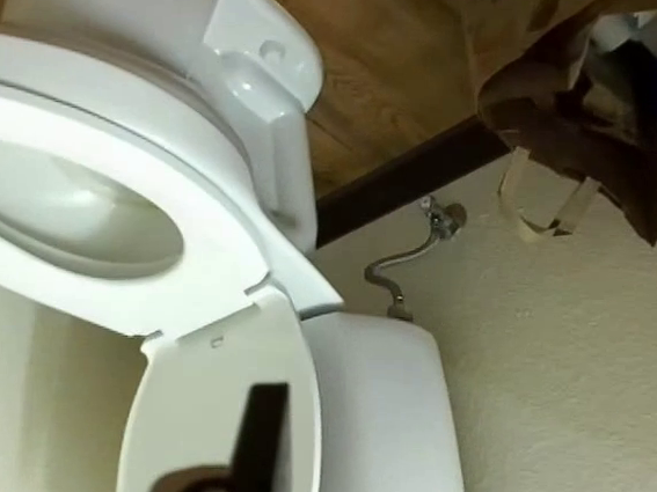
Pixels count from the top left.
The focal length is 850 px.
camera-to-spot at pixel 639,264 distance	112 cm.
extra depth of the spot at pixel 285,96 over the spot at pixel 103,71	34 cm.
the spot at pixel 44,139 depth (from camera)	89 cm.
